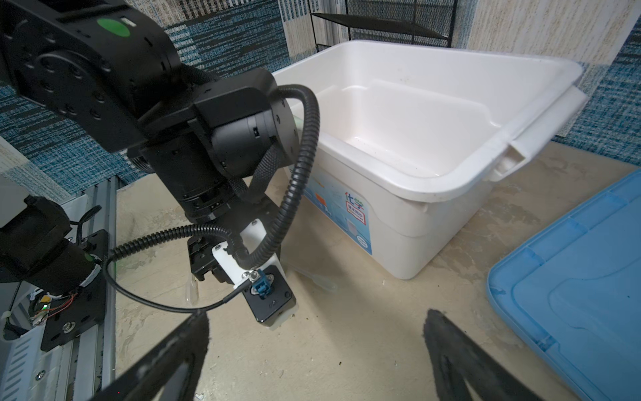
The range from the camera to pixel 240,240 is 19.5 centimeters.
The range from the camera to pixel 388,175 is 15.2 centimeters.
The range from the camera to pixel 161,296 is 32.4 centimeters.
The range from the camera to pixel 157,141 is 17.3 centimeters.
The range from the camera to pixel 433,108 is 33.5 centimeters.
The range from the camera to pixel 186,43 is 55.3 centimeters.
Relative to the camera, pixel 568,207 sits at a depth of 30.2 centimeters.
